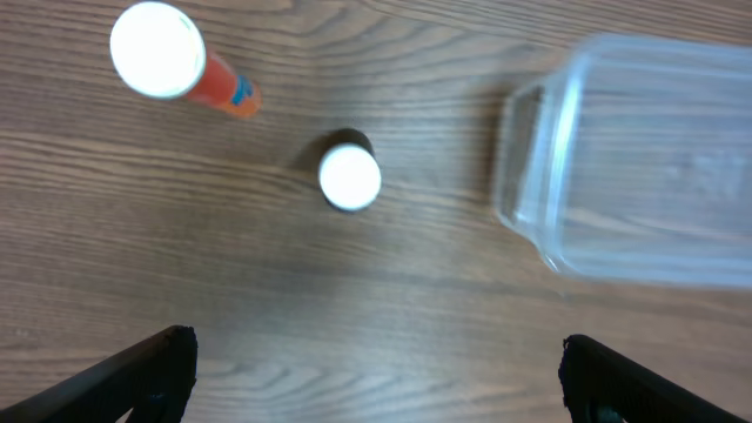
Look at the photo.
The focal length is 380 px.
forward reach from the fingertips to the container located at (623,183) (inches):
8.9
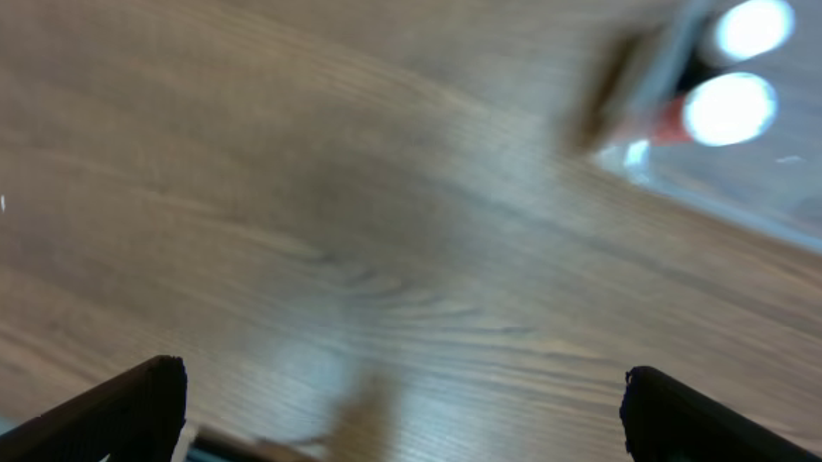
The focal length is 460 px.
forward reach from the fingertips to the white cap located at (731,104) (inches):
6.2
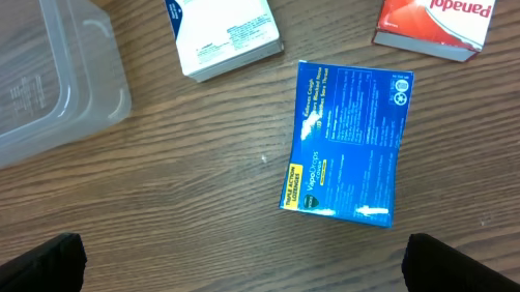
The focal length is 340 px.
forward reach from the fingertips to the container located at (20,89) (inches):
10.0
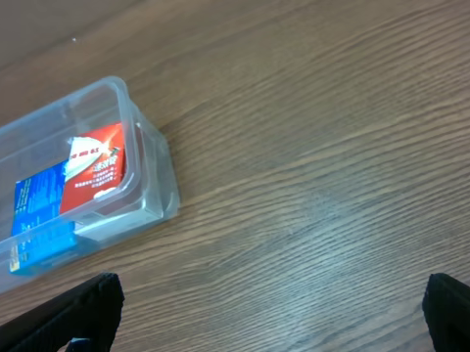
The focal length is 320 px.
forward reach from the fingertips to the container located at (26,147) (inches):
10.0
